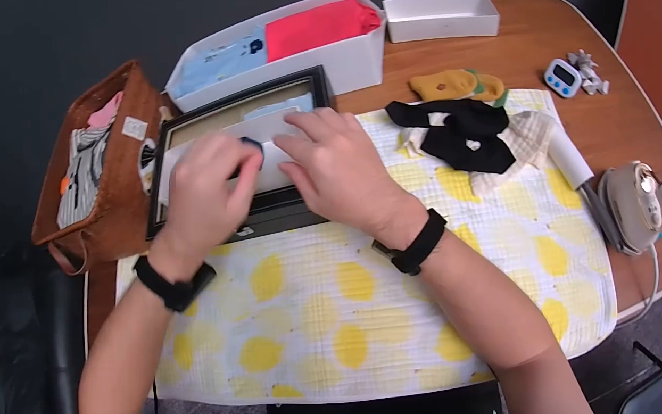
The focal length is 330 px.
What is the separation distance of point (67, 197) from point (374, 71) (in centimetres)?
67.9

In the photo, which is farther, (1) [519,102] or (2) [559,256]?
(1) [519,102]

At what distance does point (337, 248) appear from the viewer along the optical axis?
1.541ft

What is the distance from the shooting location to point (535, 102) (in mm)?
481

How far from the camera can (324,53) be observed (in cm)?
50.8

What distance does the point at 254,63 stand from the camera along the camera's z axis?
57.2 cm

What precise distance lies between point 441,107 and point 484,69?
0.142m

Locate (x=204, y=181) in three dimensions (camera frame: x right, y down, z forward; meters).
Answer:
(-0.115, -0.024, 0.282)

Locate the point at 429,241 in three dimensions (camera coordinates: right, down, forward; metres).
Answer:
(0.095, 0.033, 0.304)

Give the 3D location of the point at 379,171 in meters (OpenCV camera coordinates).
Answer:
(0.048, -0.036, 0.324)

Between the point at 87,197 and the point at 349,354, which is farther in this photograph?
the point at 87,197

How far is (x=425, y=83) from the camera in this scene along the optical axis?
524 millimetres

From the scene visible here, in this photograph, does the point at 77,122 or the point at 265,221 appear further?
the point at 77,122

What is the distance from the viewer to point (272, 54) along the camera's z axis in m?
0.552

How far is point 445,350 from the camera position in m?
0.378

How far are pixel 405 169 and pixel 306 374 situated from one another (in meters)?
0.336

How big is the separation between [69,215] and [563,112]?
0.975m

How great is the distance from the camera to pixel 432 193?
0.464m

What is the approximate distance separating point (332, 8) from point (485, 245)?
0.504m

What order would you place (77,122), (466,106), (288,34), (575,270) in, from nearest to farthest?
1. (575,270)
2. (466,106)
3. (288,34)
4. (77,122)

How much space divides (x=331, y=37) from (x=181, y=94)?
1.045 ft

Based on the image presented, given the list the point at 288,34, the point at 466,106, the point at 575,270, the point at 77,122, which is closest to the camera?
the point at 575,270

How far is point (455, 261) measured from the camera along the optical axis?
0.966 ft
